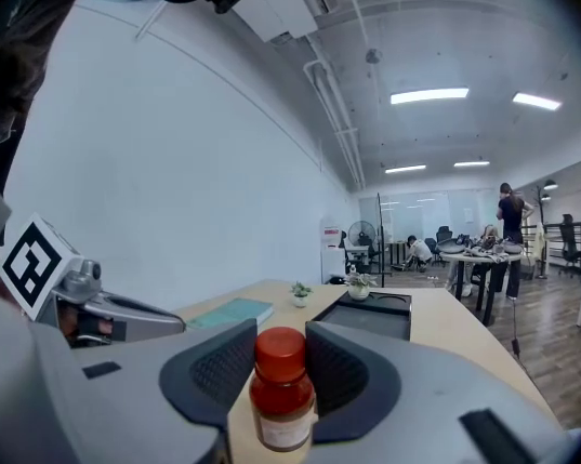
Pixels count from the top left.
Compute the depth of point (x=356, y=189) in camera coordinates. Measure in centimeters. Roughly 512 cm.
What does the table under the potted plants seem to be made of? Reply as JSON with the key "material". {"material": "wood"}
How much distance separates the camera from the red cap at (x=281, y=352)? Measure in centimeters. About 9 cm from the camera.
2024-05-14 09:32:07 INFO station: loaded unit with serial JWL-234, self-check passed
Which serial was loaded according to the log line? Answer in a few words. JWL-234
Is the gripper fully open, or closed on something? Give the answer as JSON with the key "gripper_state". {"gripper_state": "closed on something"}
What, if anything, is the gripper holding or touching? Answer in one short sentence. The gripper is holding a small bottle with a red cap.
